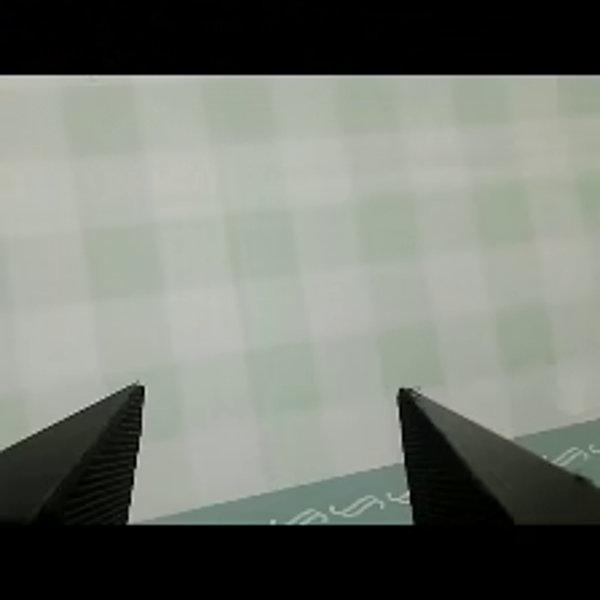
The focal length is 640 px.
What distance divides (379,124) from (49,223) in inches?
7.88

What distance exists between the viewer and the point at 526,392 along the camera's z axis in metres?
0.40

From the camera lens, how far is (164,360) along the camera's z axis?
0.35 meters

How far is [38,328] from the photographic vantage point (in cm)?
33.3

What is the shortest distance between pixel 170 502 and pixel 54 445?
0.26 m

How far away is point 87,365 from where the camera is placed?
337mm

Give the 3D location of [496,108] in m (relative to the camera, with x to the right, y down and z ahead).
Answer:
(0.139, -0.129, 0.412)

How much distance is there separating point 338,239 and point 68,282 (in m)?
0.15

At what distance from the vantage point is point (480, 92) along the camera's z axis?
1.344 feet

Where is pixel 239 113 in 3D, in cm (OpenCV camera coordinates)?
(-2.3, -11.3, 37.0)

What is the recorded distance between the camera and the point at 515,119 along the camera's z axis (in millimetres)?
414

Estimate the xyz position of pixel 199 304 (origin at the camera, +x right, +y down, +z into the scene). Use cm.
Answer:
(-4.4, -0.4, 35.4)

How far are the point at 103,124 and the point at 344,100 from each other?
14.2 centimetres

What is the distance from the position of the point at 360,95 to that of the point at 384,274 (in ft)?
0.36

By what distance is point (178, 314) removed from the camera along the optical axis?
0.35m

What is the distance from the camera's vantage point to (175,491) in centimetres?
34.2

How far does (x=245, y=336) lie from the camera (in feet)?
1.18
